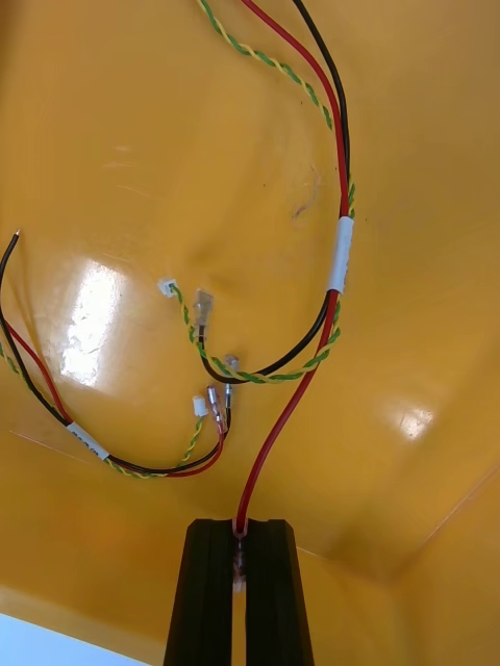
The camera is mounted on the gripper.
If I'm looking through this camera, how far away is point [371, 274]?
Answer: 16.0 cm
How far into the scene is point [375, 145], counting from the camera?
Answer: 14.4 cm
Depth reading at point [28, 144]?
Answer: 14.9 cm
